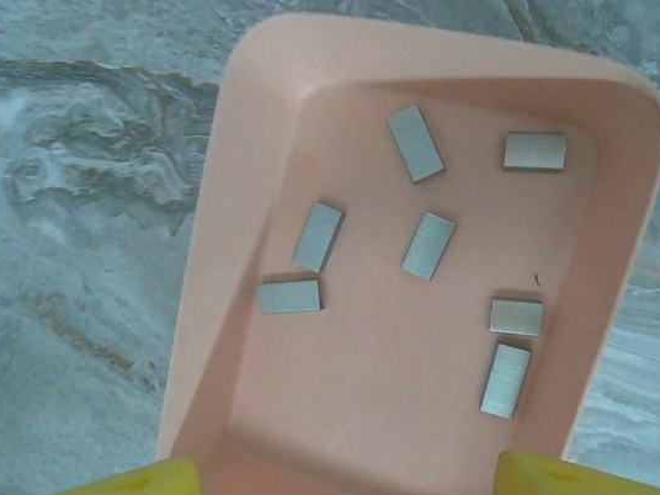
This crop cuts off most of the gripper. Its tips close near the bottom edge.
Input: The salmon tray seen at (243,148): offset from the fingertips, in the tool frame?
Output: left by 1.5 inches / up by 1.8 inches / forward by 4.5 inches
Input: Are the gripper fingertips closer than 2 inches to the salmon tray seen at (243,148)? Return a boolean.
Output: false
